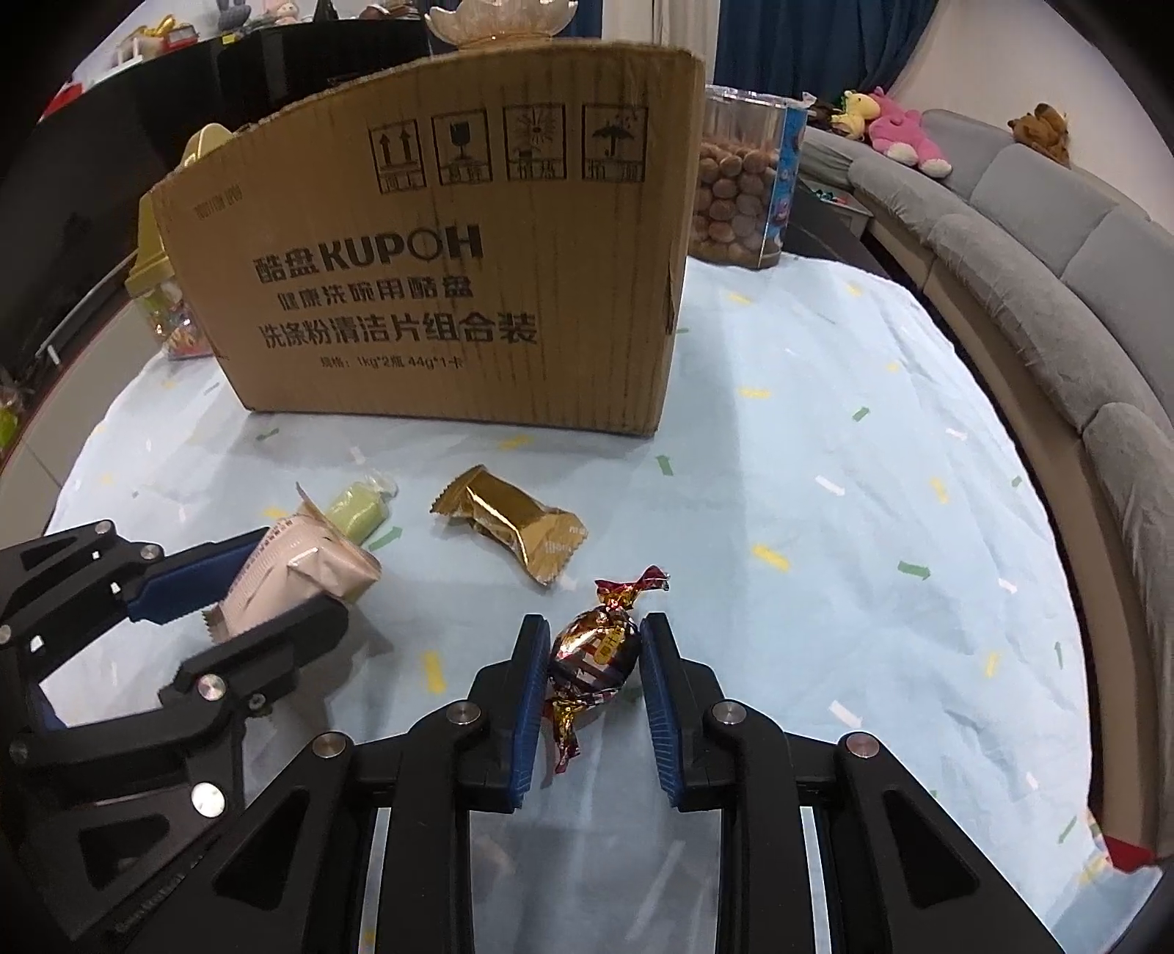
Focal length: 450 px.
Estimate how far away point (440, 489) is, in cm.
17.5
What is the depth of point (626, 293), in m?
0.133
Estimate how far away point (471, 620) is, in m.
0.144
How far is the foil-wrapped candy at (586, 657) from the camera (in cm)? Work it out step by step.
True size ≈ 2.2 cm
Edges: (556, 637), (624, 682)
Apparent size = √((624 − 556)² + (682 − 637)²) = 82 px
Distance = focal length × true size / apparent size = 450 × 2.2 / 82 = 12.1 cm
